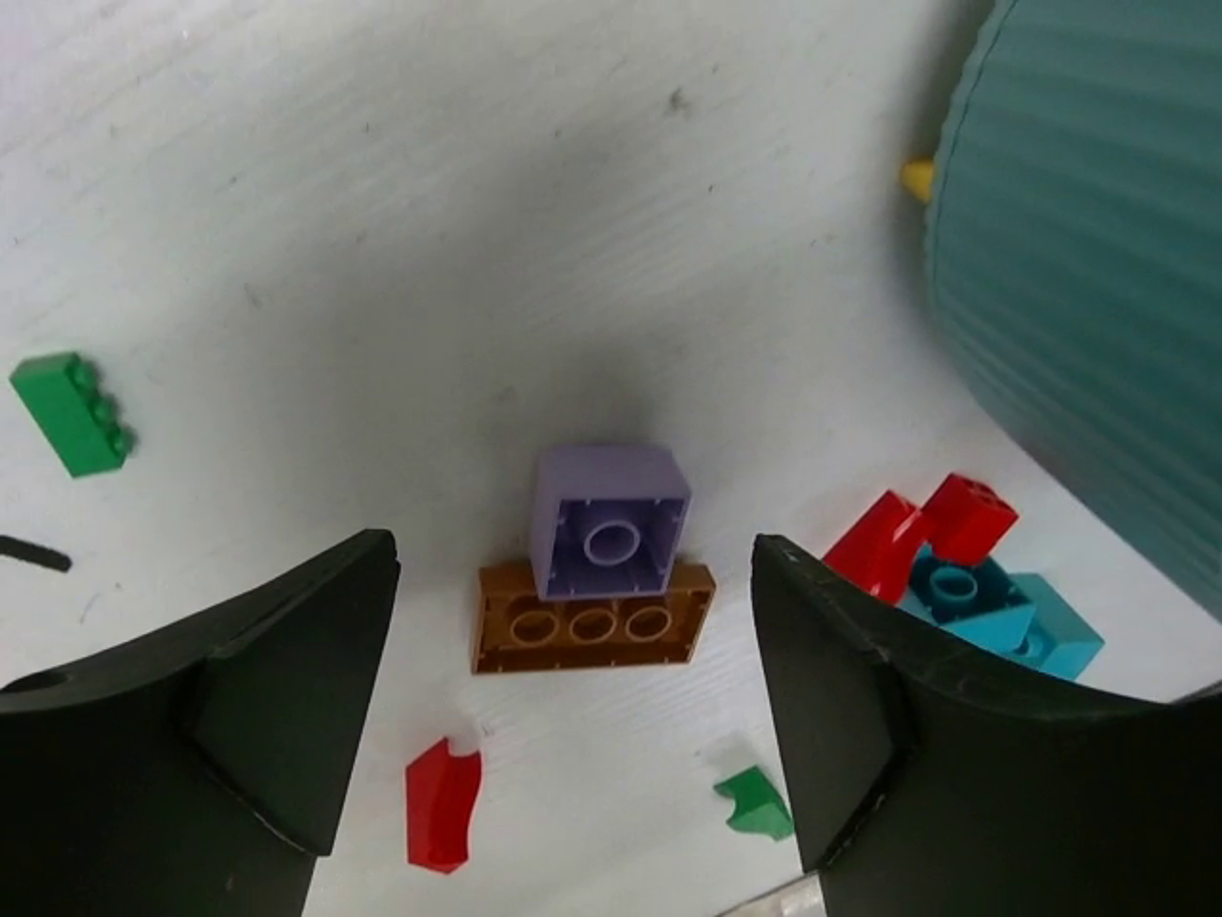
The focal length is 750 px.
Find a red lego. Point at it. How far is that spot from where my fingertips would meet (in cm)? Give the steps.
Where the fingertips would meet: at (569, 550), depth ~ 14.9 cm
Red lego: at (443, 782), depth ~ 23.0 cm
Forward = object depth - fingertip depth = 23.0 - 14.9 = 8.1 cm
Right of the fingertips ~ -4.2 cm
Down from the fingertips ~ 8.1 cm
Total distance = sqrt(forward**2 + right**2 + down**2) = sqrt(8.1**2 + (-4.2)**2 + 8.1**2) = 12.2 cm
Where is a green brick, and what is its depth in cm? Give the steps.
Position in the image: (73, 415)
Edge pixels: (41, 357), (111, 468)
Apparent span = sqrt((111 - 41)**2 + (468 - 357)**2) = 131 px
Physical span ~ 2.5 cm
Distance from the camera = focal length * physical span / apparent span = 750 * 2.5 / 131 = 14.3 cm
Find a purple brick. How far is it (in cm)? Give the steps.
Position in the image: (608, 501)
Edge pixels: (611, 446), (611, 597)
Apparent span = 597 - 446 = 151 px
Physical span ~ 3.6 cm
Distance from the camera = focal length * physical span / apparent span = 750 * 3.6 / 151 = 17.9 cm
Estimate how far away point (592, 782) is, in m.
0.270
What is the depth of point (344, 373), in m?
0.160
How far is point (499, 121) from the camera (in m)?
0.138
